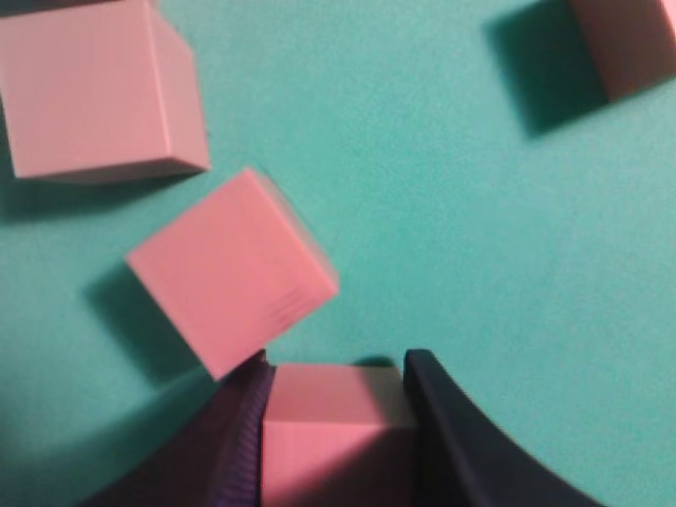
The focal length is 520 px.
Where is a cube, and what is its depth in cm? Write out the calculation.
Pixel: (339, 423)
Edge pixels: (263, 435), (415, 435)
Size in the image = 415 - 263 = 152 px
Real size ≈ 2.8 cm
Distance = focal length · real size / size in the image = 520 · 2.8 / 152 = 9.6 cm
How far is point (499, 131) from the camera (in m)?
0.128
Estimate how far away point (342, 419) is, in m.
0.098
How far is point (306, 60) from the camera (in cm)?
12.7
